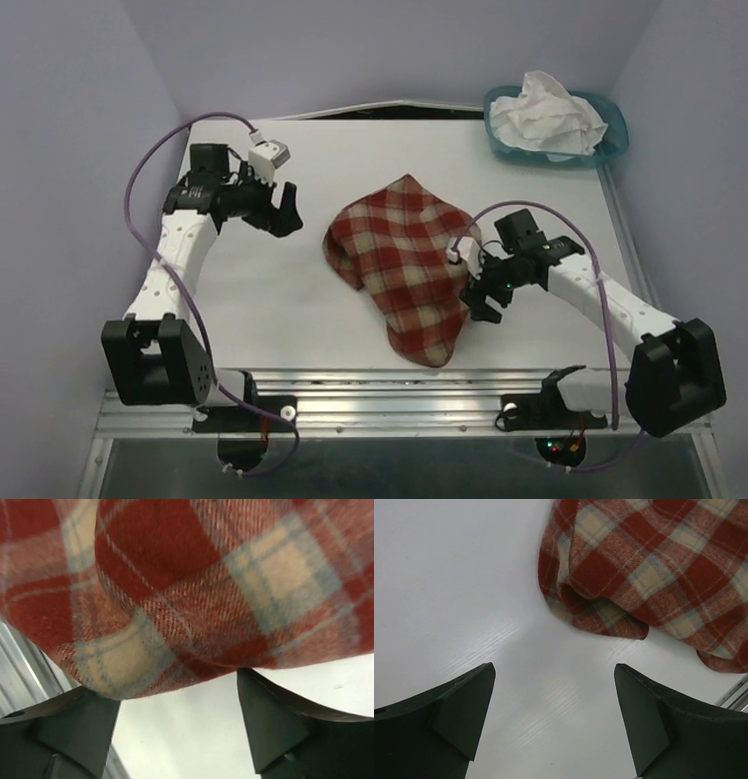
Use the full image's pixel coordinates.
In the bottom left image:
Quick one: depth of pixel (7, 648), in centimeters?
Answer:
about 21.6 centimeters
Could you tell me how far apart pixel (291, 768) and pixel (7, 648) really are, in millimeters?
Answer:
about 253 millimeters
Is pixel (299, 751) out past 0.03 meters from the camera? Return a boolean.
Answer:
true
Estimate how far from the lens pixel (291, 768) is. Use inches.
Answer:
about 2.8 inches
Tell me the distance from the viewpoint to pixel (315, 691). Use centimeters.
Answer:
about 20.5 centimeters
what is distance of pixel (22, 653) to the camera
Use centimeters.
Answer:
about 21.5 centimeters
